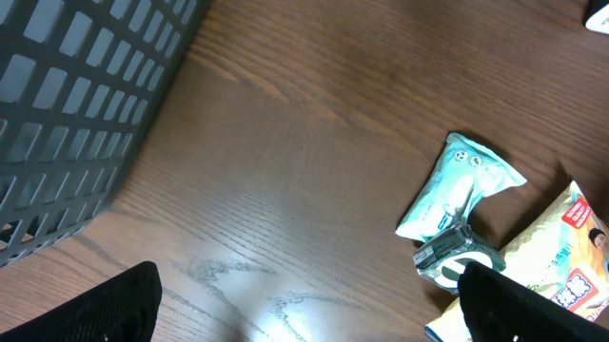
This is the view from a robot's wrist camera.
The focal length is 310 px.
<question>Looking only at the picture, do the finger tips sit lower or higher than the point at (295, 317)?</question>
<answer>The finger tips are higher in the picture.</answer>
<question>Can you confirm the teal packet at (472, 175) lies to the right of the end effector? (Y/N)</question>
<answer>Y</answer>
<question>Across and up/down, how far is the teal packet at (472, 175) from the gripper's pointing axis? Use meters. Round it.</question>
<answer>Aligning the claw with the teal packet at (472, 175) in the gripper's own frame takes 0.17 meters to the right and 0.07 meters down.</answer>
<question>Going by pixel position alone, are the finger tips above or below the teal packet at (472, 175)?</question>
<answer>In the picture, the finger tips are below the teal packet at (472, 175).</answer>
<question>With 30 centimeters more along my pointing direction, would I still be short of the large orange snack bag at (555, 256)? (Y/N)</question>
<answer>N</answer>
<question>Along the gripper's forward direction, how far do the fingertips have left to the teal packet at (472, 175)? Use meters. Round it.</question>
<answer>The teal packet at (472, 175) is 0.21 meters ahead.</answer>
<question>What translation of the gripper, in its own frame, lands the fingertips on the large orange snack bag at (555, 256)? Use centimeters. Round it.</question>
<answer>It's 24 centimeters to the right, 13 centimeters down and 15 centimeters forward in the gripper's frame.</answer>
